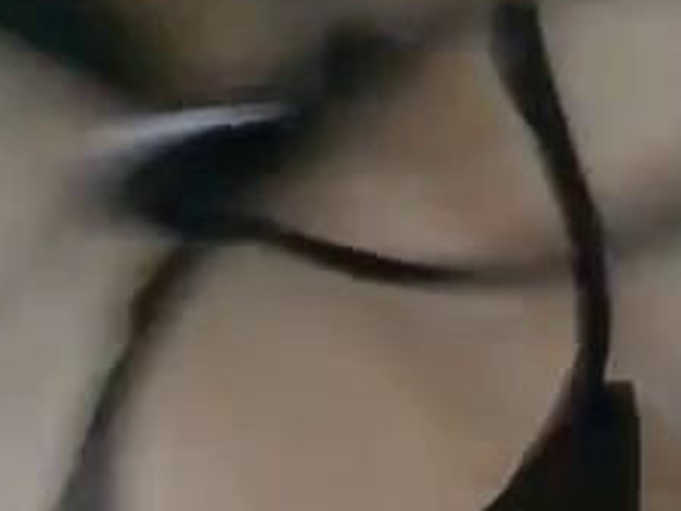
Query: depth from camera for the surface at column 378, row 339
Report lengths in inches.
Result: 5.1 in, roughly.
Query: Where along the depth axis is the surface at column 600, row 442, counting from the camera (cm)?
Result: About 8.4 cm.
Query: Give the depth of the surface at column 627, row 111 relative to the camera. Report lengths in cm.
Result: 12.3 cm or so.
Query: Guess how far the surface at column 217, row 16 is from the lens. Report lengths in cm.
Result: It's about 15.4 cm away.
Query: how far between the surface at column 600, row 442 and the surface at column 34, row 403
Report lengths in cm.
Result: It's about 8.9 cm.
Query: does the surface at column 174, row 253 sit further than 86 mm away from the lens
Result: Yes
